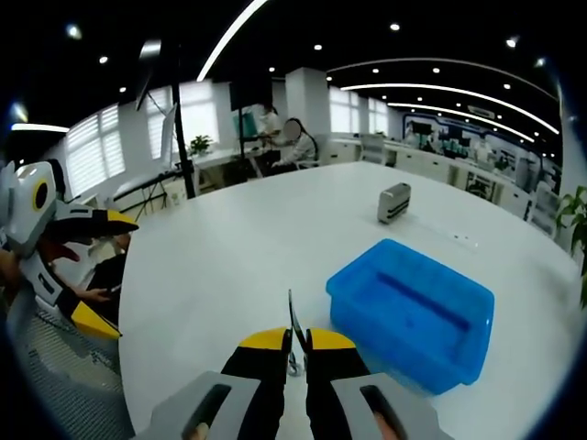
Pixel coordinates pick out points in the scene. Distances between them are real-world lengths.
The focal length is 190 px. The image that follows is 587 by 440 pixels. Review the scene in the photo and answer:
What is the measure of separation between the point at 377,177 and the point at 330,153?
290.6cm

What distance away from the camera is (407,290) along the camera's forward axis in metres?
0.212

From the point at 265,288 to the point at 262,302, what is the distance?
0.98 inches

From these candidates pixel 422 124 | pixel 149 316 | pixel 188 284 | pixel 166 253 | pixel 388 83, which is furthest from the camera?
pixel 422 124

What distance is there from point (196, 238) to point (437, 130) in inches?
230.74

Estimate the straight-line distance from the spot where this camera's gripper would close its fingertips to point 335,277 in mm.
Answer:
68

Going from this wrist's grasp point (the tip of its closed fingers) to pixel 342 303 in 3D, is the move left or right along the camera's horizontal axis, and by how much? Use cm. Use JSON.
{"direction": "right", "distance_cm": 3.8}

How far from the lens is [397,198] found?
35.6 cm

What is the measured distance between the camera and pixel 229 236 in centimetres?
36.1

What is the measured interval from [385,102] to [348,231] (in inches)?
257.39

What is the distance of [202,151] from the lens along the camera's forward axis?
8.582ft

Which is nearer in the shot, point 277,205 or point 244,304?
point 244,304

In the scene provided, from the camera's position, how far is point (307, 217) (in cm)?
41.5

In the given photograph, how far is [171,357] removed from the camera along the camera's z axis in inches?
5.71

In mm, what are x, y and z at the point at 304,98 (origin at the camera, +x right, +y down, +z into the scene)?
(170, -2845, 3332)

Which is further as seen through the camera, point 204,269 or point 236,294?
point 204,269

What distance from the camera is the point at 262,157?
220.3 cm

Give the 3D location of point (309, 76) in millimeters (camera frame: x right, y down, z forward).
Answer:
(289, -3351, 3095)

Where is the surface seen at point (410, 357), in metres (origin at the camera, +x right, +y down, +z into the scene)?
(0.095, 0.102, 0.116)

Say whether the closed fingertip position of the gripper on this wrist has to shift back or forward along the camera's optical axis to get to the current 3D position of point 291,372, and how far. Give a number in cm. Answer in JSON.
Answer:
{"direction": "forward", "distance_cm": 1.9}

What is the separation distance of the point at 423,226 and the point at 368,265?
0.246 meters

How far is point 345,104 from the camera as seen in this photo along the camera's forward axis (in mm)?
4624

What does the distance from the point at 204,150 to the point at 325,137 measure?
1878 mm

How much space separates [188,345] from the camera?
162 mm

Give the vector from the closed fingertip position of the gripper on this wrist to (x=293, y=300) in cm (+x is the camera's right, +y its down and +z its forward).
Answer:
(-0.7, 1.7, 9.8)

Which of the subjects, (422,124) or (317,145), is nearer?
(317,145)

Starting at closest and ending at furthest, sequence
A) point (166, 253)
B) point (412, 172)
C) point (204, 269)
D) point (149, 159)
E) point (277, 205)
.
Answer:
point (204, 269), point (166, 253), point (277, 205), point (412, 172), point (149, 159)
